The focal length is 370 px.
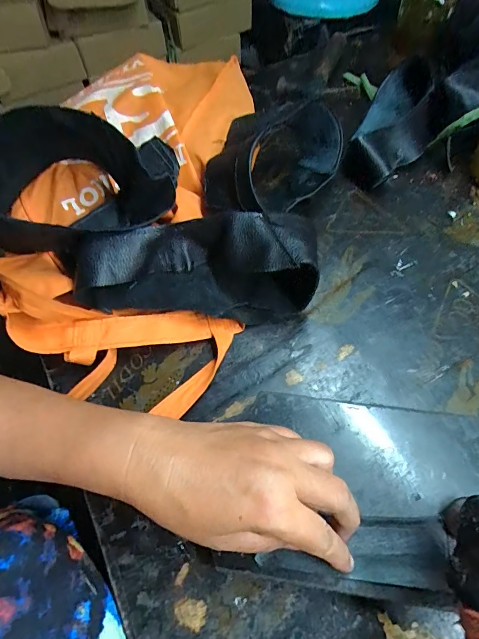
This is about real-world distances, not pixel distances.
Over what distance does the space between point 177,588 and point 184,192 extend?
0.36 meters

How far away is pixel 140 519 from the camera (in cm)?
29.0

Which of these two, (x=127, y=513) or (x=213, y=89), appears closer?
(x=127, y=513)

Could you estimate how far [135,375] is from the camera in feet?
1.17

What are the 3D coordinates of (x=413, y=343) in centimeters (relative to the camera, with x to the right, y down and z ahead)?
(16.7, 2.3, 35.6)

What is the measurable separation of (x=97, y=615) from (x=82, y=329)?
0.22 metres

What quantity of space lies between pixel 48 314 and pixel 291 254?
0.22 meters

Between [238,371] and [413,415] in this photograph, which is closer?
[413,415]

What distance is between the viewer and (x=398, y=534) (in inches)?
10.09

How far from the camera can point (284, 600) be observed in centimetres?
25.9

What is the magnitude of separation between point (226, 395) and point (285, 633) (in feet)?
0.57

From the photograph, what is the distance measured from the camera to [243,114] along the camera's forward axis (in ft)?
1.41

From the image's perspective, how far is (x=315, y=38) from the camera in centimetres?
92.2

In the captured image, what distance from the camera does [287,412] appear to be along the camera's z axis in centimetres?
30.7

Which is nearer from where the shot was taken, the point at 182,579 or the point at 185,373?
the point at 182,579

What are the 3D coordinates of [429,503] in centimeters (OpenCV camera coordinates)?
(13.6, 13.2, 26.6)

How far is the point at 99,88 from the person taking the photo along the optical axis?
1.457 ft

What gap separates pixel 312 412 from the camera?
30.7 cm

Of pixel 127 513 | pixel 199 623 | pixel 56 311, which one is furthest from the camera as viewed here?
pixel 56 311

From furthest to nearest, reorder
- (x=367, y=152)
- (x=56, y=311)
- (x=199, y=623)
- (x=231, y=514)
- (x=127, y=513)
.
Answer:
(x=367, y=152), (x=56, y=311), (x=127, y=513), (x=199, y=623), (x=231, y=514)

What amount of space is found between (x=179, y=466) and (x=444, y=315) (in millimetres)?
297

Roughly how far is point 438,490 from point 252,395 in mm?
160

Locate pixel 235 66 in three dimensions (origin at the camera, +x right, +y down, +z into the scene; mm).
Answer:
(-5, -330, 484)
